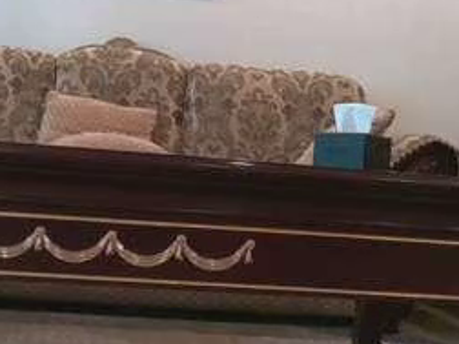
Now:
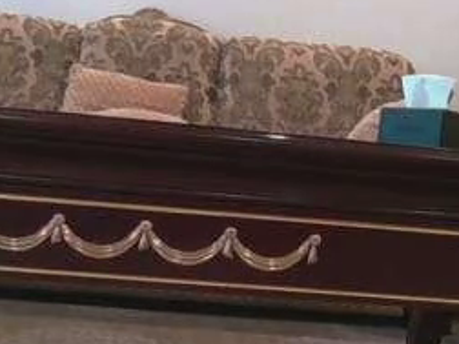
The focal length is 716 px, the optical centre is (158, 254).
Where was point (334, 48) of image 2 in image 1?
[290, 73]
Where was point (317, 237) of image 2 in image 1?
[252, 242]
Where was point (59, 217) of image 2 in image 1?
[40, 229]
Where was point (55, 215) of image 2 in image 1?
[37, 228]
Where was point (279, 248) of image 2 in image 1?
[221, 251]
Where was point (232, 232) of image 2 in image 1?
[182, 239]
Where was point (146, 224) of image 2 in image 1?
[112, 234]
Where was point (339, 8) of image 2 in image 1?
[296, 35]
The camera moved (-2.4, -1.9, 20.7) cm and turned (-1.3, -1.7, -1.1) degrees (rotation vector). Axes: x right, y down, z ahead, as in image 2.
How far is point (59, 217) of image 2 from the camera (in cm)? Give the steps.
Same point in image 1: (40, 229)
Lens distortion: small
With the camera's turn undone = (40, 229) rotated by (1.3, 1.7, 1.1) degrees = (62, 211)
Disparity in y = 211 − 217 = -6 px, too small to triangulate
Depth ≈ 89.7 cm
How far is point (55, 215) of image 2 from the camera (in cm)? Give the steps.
Same point in image 1: (37, 228)
Lens distortion: small
With the camera's turn undone = (37, 228) rotated by (1.3, 1.7, 1.1) degrees = (59, 210)
Disparity in y = 210 − 215 = -5 px, too small to triangulate
Depth ≈ 89.6 cm
